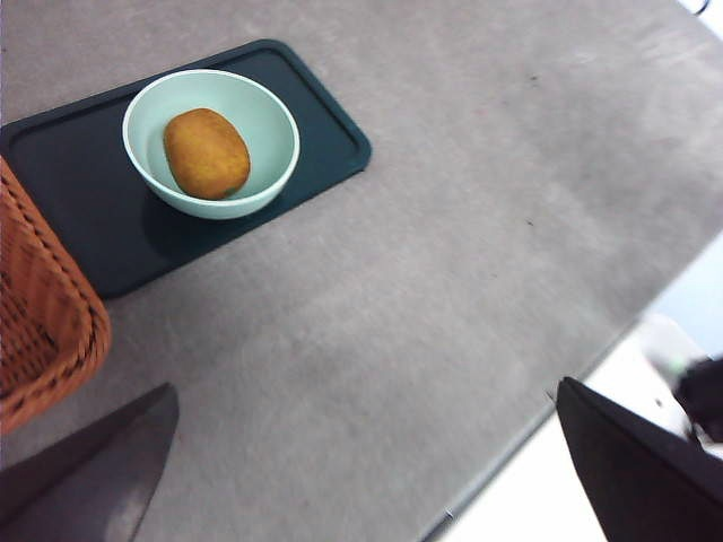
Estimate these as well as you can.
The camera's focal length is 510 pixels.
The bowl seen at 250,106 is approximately 12.5 cm in width.
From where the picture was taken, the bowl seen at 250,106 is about 41.1 cm away.
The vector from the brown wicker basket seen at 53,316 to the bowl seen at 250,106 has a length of 21.1 cm.
